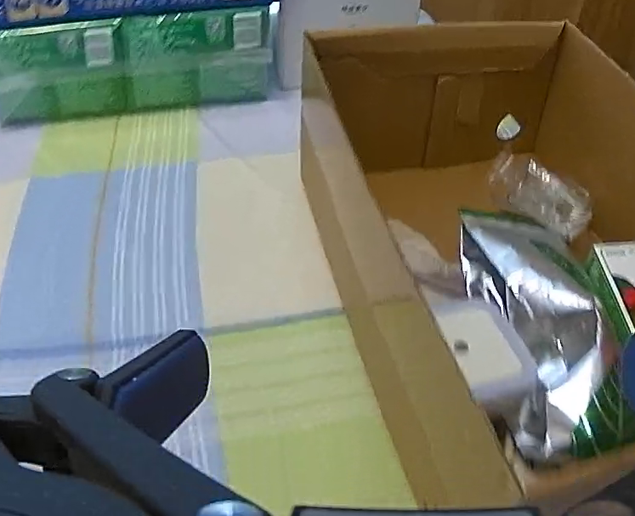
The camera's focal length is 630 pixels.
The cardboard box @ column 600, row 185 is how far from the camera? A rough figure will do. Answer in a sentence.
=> That's 44 centimetres.
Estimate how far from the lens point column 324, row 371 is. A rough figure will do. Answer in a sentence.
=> The depth is 37 centimetres.
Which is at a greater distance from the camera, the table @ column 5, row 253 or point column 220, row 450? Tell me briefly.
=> Looks like the table @ column 5, row 253.
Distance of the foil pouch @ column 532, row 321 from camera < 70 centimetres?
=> yes
